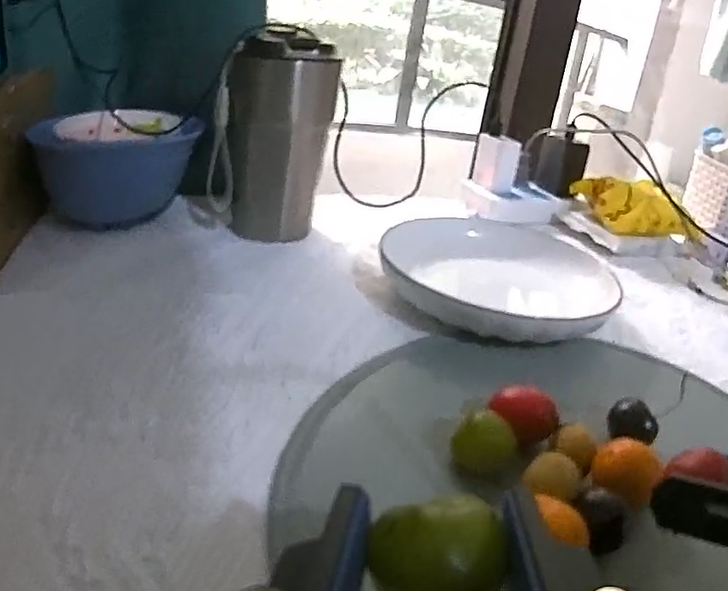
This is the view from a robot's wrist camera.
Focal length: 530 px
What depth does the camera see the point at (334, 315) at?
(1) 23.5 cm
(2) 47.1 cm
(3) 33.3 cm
3

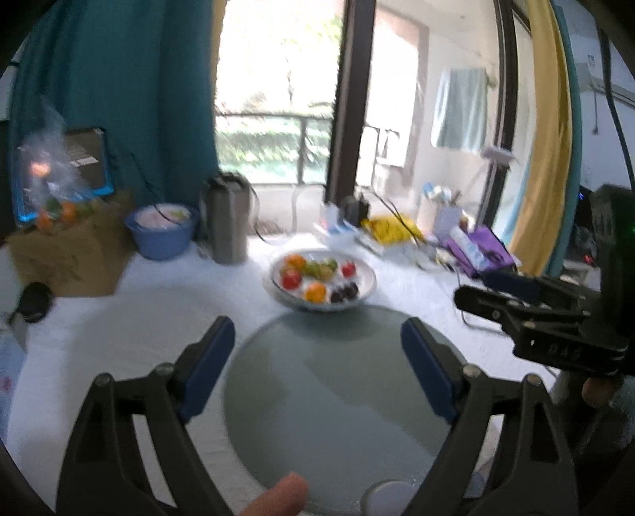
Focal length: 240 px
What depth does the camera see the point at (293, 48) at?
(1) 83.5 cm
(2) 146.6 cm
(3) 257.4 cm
2

